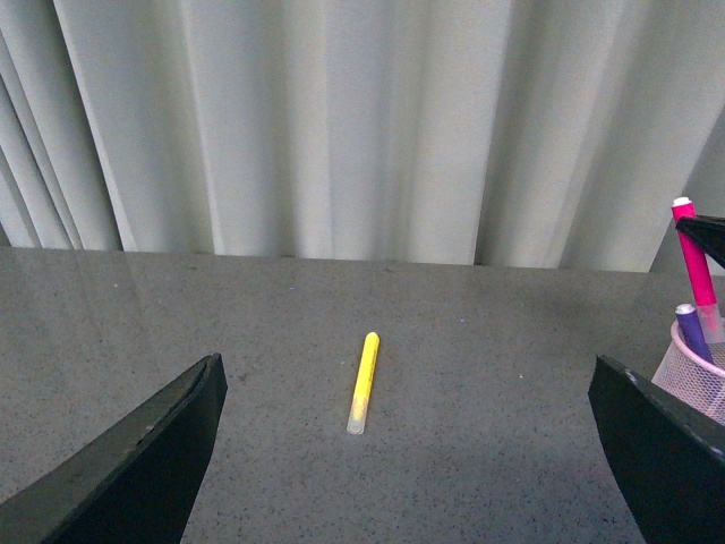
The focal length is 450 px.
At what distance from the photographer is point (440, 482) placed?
0.369 meters

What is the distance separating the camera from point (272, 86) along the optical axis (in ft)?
1.837

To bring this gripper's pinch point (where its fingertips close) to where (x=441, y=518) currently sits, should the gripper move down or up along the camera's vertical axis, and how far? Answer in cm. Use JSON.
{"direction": "down", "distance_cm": 16.2}

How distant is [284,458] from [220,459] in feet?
0.177

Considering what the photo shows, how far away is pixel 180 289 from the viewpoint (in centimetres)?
59.5

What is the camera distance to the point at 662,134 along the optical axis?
22.67 inches

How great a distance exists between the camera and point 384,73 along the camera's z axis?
546 millimetres

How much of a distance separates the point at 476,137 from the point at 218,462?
0.468 metres

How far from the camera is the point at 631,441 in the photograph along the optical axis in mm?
86

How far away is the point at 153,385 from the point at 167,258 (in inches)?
10.33

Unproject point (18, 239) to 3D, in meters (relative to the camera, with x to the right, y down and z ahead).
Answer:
(-0.510, -0.057, 0.661)

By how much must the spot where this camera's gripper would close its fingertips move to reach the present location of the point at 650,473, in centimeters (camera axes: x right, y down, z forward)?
(4.4, 1.4, -2.0)

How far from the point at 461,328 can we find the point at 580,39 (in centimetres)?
35.5

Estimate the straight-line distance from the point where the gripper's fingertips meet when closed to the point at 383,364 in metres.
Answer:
0.393

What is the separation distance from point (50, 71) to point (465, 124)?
49.9 centimetres

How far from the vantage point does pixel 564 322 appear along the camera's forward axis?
1.859ft

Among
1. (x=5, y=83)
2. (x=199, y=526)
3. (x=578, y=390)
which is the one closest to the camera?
(x=199, y=526)

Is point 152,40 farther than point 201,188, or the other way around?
point 201,188

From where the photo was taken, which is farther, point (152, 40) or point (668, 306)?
point (668, 306)

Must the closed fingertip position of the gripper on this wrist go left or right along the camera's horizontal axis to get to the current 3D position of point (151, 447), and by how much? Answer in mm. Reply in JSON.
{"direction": "left", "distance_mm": 42}

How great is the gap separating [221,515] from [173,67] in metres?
0.501

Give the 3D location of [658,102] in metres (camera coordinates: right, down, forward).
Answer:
(0.373, -0.221, 0.564)

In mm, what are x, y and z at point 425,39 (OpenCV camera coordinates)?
(72, -278, 522)

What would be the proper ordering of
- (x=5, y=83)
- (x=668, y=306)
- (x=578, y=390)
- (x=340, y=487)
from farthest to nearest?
1. (x=668, y=306)
2. (x=5, y=83)
3. (x=578, y=390)
4. (x=340, y=487)

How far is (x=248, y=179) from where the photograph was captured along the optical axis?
614mm

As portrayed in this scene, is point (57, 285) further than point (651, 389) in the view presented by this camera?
Yes

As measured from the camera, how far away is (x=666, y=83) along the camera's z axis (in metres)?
0.551
